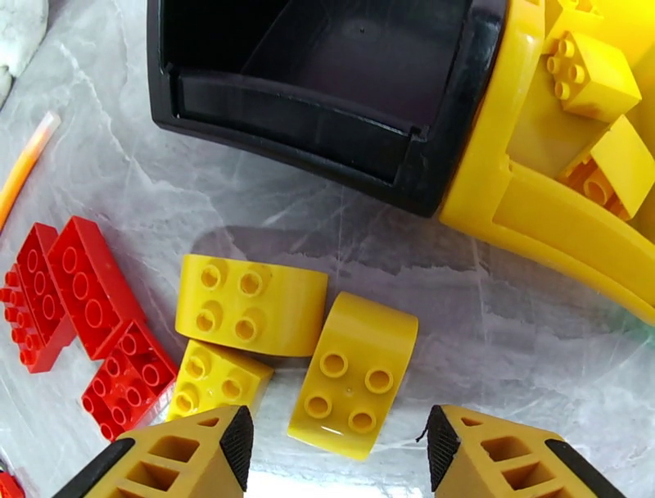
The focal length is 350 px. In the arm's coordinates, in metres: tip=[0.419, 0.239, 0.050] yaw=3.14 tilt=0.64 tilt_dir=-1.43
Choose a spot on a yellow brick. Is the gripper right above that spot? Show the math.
Yellow brick: at (363, 355)
Spot straight below the gripper: (348, 403)
Offset right in the image ≈ 0.005 m
Offset up in the image ≈ 0.018 m
Image right, in the arm's axes = (cos(yaw), sin(yaw)) = (cos(3.14), sin(3.14)) = (-1.000, 0.002)
Image up, in the arm's axes = (-sin(yaw), cos(yaw)) = (-0.002, -1.000)
Move = offset right × image right + offset up × image up = 0.005 × (-1.000, 0.002) + 0.018 × (-0.002, -1.000) = (-0.005, -0.018) m
Goal = tip + move = (0.419, 0.239) + (-0.005, -0.018) = (0.414, 0.221) m
Length of the move = √((-0.005)² + (-0.018)²) = 0.019 m
Lined up (within 0.02 m)? 0.019 < 0.02, so yes
